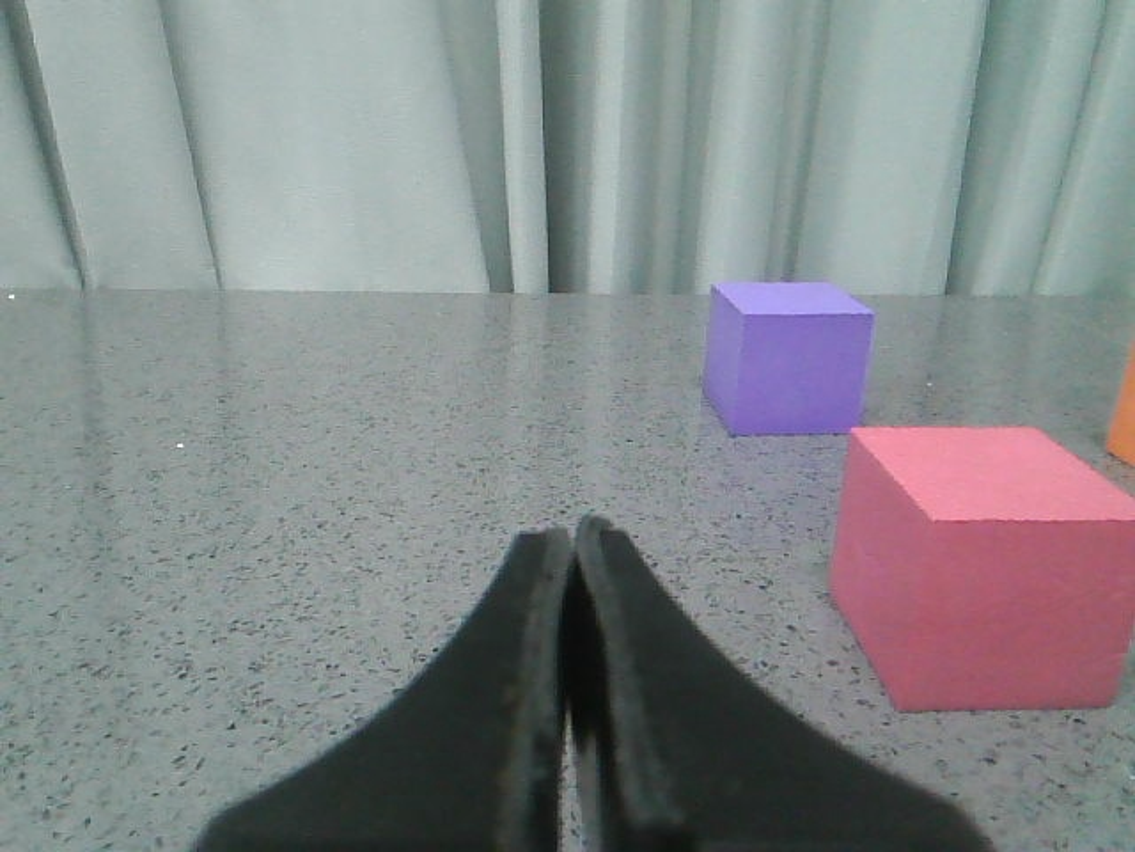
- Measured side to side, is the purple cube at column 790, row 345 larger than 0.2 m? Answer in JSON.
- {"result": false}
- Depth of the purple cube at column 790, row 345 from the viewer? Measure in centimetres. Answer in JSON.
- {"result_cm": 39.4}
